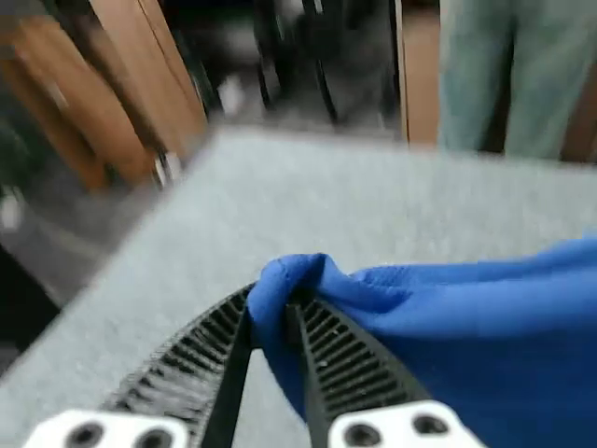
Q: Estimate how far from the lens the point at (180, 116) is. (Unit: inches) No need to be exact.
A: The camera is 80 in from the point at (180, 116).
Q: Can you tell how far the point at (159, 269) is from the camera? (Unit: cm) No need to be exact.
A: It's about 57 cm away.
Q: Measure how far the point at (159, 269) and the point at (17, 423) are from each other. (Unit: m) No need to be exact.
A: About 0.23 m, straight-line.
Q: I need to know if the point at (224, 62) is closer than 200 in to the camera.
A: yes
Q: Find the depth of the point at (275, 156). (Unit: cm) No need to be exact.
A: Somewhere near 69 cm.
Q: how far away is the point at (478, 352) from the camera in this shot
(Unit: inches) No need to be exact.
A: Somewhere near 5 in.
